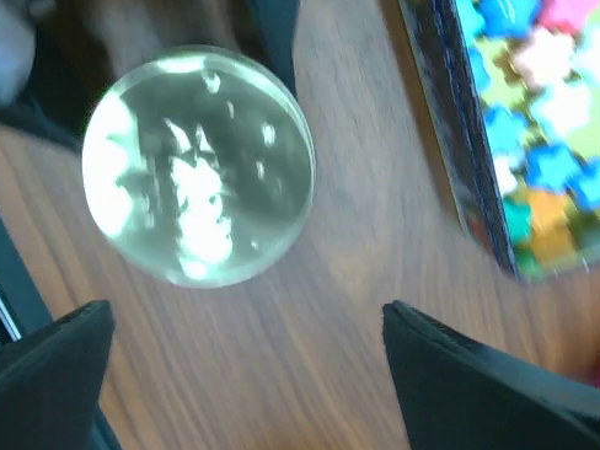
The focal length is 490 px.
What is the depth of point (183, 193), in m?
0.174
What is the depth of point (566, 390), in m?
0.079
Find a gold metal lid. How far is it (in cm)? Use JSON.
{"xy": [199, 161], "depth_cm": 17.0}
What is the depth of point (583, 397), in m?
0.074
